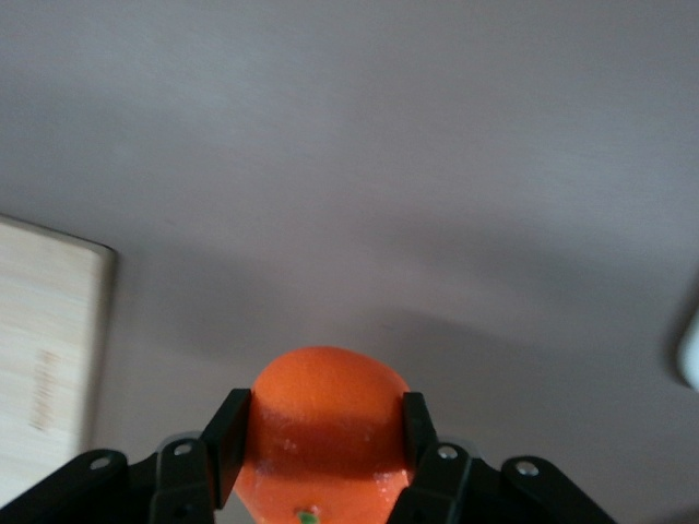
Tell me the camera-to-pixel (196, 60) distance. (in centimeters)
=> around 26.3 cm
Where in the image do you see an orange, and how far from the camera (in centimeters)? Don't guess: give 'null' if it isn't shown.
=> (326, 419), 13.8 cm
